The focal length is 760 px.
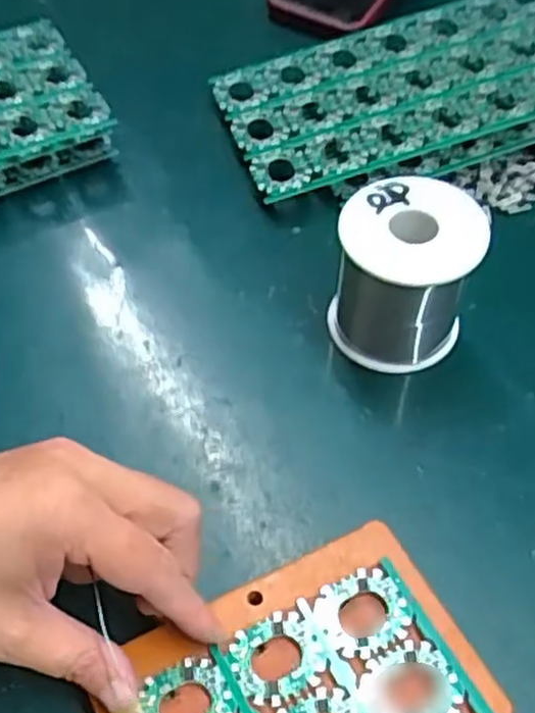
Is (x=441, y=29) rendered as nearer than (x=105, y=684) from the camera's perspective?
No

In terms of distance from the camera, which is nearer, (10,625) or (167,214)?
(10,625)

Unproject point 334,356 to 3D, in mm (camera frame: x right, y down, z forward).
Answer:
(34, 1, 399)

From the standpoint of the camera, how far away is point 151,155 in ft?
1.613

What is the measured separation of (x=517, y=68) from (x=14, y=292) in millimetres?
332

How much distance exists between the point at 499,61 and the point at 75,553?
1.365 feet

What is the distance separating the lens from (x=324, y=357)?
0.398m

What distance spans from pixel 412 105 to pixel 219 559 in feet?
1.013

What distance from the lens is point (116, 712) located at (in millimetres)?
252

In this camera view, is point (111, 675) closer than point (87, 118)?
Yes

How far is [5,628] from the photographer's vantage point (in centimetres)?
24.1

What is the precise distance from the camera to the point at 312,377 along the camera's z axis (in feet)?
1.276

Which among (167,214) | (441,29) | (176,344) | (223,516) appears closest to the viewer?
(223,516)

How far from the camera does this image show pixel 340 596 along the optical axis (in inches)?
11.60

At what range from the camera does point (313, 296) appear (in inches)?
16.45

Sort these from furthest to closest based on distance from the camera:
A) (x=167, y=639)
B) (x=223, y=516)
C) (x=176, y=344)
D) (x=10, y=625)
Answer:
(x=176, y=344)
(x=223, y=516)
(x=167, y=639)
(x=10, y=625)

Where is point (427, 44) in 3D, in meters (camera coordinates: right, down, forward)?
(0.100, -0.194, 0.521)

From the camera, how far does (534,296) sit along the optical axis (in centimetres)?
41.8

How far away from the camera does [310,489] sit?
0.346m

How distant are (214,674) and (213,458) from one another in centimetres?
11.1

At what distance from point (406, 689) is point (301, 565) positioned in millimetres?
63

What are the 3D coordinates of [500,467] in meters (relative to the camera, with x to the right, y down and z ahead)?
(0.109, 0.053, 0.357)

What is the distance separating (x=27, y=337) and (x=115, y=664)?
7.76 inches
